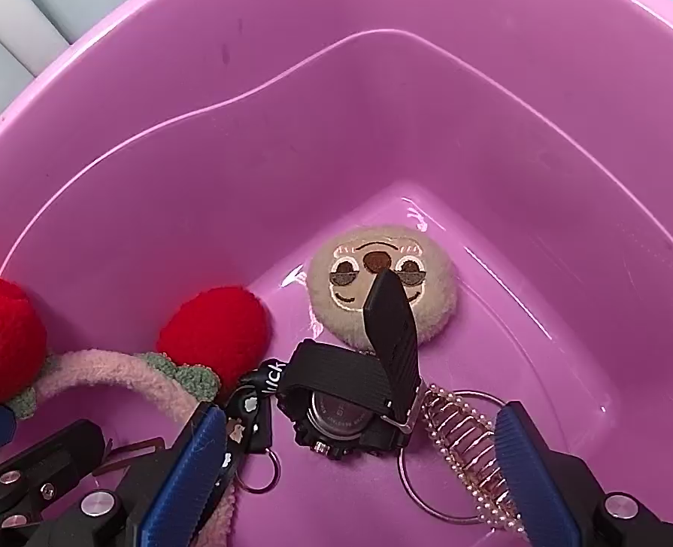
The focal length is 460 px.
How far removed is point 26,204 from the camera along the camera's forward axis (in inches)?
5.32

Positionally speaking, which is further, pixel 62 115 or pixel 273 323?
pixel 273 323

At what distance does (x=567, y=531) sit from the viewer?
65mm

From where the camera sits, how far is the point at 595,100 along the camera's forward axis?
4.99 inches

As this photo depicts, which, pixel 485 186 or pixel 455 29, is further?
pixel 485 186

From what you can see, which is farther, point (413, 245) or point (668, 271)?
point (413, 245)

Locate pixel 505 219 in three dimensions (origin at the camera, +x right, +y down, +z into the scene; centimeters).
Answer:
(8.5, -2.8, 22.2)

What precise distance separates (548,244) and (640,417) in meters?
0.099

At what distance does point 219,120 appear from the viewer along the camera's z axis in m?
0.170

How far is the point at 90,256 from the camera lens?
0.557 feet

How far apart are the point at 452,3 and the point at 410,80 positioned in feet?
0.174

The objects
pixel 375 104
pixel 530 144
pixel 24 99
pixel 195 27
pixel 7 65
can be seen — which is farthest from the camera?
pixel 7 65

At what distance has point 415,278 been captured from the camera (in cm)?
21.2

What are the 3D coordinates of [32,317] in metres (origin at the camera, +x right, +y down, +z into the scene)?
(-0.109, 0.014, 0.139)

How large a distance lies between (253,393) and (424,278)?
0.103 m

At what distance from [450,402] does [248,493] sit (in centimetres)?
12.1

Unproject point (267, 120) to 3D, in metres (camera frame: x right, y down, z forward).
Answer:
(-0.029, -0.063, 0.183)

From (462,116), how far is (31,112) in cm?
17.2

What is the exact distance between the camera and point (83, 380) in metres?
0.172

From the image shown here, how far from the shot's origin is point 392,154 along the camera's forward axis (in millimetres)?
242

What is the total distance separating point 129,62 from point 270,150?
0.079 m

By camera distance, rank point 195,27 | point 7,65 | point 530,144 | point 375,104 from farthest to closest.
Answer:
point 7,65 > point 375,104 > point 530,144 > point 195,27

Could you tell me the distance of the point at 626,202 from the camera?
5.61 inches
